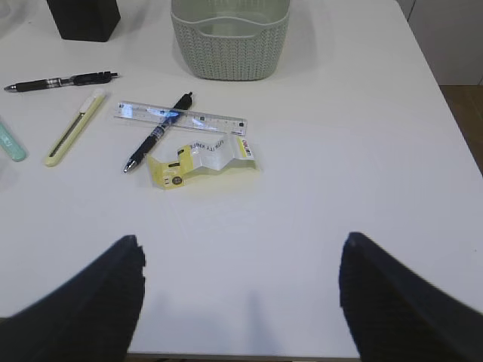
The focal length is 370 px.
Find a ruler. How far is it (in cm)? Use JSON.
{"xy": [141, 112], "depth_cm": 46.7}
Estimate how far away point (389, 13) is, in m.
0.628
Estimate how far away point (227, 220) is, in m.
0.381
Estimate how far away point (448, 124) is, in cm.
46.6
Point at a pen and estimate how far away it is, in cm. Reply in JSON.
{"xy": [183, 105], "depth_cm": 47.7}
